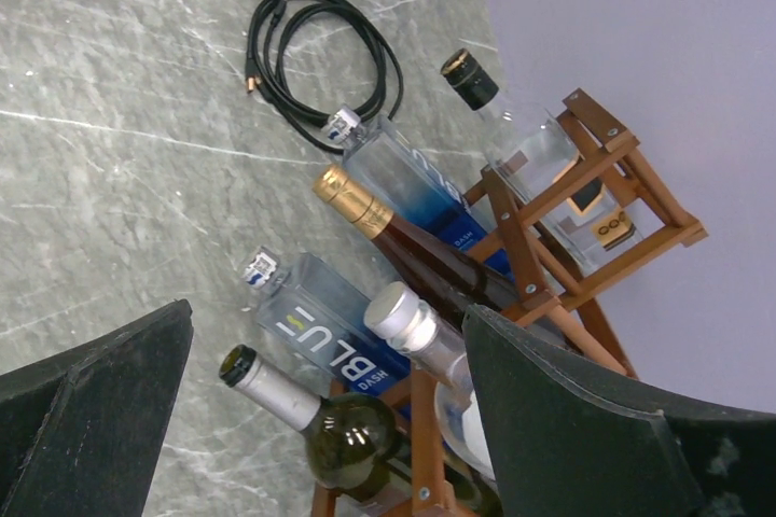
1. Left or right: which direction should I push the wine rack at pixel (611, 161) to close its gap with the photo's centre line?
left
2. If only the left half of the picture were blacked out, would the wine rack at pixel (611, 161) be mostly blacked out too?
no
